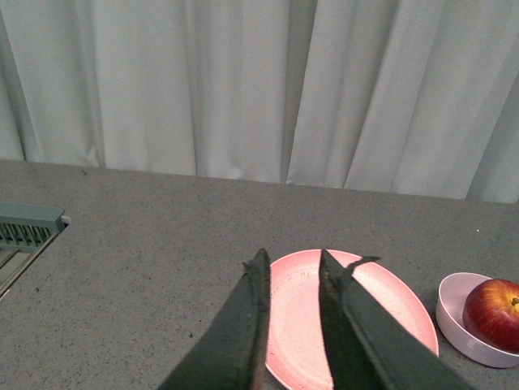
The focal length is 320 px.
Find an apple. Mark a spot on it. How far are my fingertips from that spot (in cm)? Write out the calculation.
Where the fingertips would meet: at (291, 258), depth ≈ 10.2 cm
Apple: at (491, 308), depth ≈ 37.2 cm
Ahead = object depth - fingertip depth = 37.2 - 10.2 = 27.0 cm
Right of the fingertips ≈ 26.0 cm
Down from the fingertips ≈ 10.8 cm
Total distance = √(ahead² + right² + down²) = √(27.0² + 26.0² + 10.8²) = 39.0 cm
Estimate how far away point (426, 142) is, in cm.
63.4
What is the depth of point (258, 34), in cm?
55.3
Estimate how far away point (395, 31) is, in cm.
52.1
